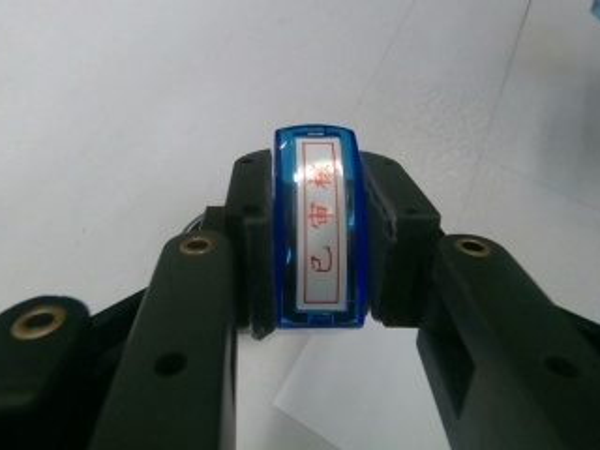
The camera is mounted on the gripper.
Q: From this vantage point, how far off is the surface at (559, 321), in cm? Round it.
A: Looks like 6 cm.
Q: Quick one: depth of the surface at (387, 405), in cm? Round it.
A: Maybe 20 cm.
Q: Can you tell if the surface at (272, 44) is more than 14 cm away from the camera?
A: yes
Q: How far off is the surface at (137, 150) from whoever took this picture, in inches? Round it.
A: I'd say 10 in.
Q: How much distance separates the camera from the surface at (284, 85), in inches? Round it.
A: Estimated at 11 in.
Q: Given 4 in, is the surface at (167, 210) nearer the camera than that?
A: no
